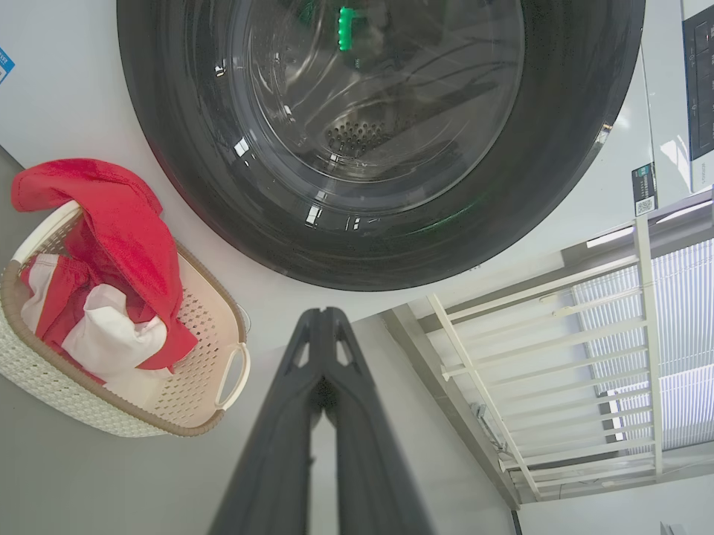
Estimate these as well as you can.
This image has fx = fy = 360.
<question>Let me know the depth of the door @ (590, 148). (Unit: m)</question>
<answer>0.38 metres</answer>
<question>Let me know the depth of point (604, 348). (Unit: m)</question>
<answer>1.81 metres</answer>
<question>Let me know the depth of point (541, 192). (Unit: m)</question>
<answer>0.41 metres</answer>
<question>Let me know the depth of the white railing @ (651, 359). (Unit: m)</question>
<answer>1.77 metres</answer>
<question>Let me know the depth of point (417, 320). (Unit: m)</question>
<answer>1.95 metres</answer>
